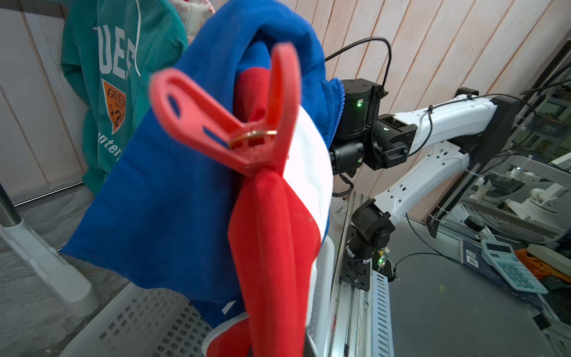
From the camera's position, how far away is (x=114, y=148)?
0.43 meters

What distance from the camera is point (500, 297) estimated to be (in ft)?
1.74

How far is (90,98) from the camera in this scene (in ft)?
1.46

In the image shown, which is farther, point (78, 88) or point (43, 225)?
point (78, 88)

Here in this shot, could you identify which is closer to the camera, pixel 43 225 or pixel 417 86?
pixel 43 225

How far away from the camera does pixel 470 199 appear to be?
935mm

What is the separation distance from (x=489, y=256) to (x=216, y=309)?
84.7 cm

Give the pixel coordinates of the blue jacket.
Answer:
(161, 200)

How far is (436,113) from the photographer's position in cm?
32.8

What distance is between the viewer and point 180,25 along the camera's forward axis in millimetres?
257

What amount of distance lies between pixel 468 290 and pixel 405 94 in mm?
542

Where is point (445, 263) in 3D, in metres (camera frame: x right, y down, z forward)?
(0.485, 0.222, 0.587)

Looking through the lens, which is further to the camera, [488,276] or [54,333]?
[488,276]

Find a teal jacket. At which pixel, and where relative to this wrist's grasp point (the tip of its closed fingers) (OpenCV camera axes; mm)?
[101,62], offset (-361, -279, 308)

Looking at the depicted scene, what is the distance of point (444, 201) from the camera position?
0.67 meters

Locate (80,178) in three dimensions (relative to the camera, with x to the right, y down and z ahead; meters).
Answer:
(-0.529, -0.011, 0.527)

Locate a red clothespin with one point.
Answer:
[244,133]

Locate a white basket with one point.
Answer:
[139,321]

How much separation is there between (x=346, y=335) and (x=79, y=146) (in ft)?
2.58

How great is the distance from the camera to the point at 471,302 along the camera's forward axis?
49.9 cm

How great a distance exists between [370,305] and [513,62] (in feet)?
2.20
